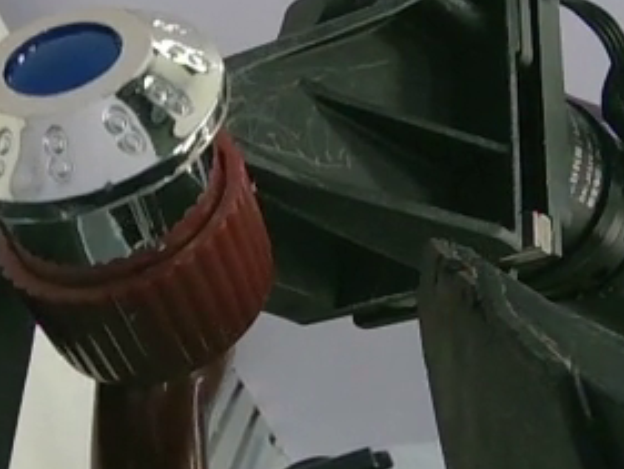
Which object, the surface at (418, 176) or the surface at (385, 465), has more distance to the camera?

surface at (385, 465)

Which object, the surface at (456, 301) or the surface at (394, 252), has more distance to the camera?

surface at (394, 252)

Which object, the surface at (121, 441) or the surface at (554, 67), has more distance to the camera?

surface at (554, 67)

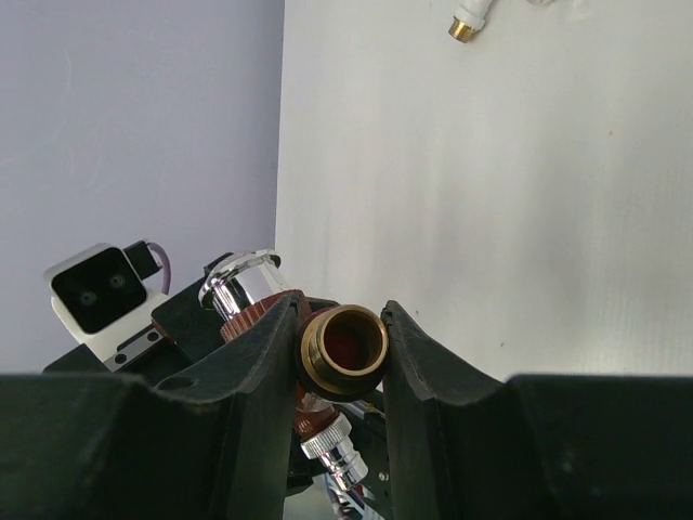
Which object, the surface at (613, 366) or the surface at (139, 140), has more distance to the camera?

surface at (139, 140)

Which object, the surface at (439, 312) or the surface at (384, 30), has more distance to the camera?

surface at (384, 30)

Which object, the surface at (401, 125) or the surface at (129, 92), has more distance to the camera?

surface at (129, 92)

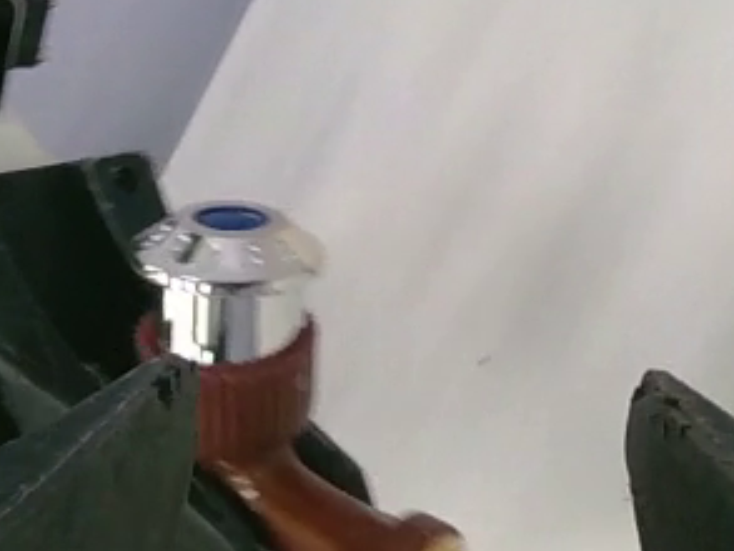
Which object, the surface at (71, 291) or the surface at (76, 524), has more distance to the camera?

surface at (71, 291)

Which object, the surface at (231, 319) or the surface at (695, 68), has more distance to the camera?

surface at (695, 68)

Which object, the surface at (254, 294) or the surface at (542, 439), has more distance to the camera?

surface at (542, 439)

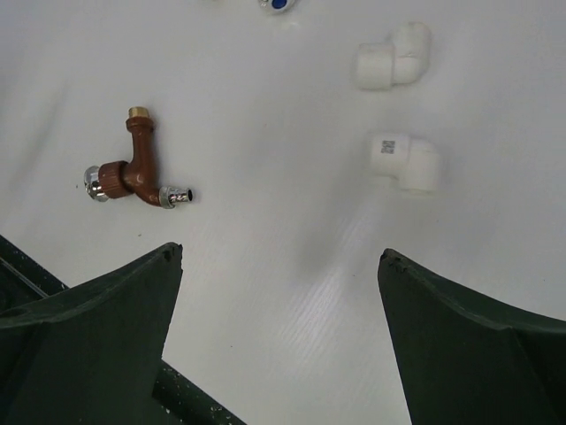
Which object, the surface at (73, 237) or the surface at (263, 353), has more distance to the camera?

surface at (73, 237)

